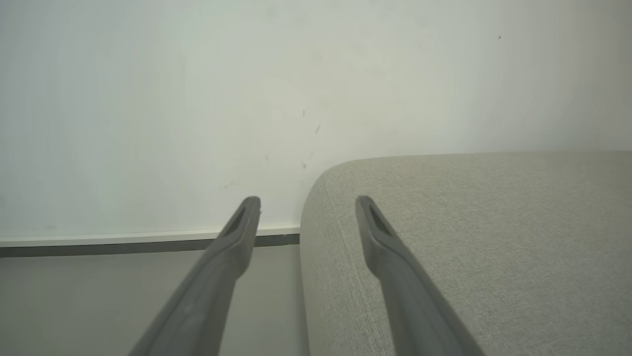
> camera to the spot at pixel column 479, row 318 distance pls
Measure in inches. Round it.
7 in
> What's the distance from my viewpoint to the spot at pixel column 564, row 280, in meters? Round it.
0.19 m
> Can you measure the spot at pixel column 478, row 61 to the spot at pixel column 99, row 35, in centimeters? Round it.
73 cm
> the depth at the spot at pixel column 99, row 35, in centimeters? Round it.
40 cm
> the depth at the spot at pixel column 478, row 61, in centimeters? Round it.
49 cm
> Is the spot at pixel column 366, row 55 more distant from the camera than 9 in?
yes
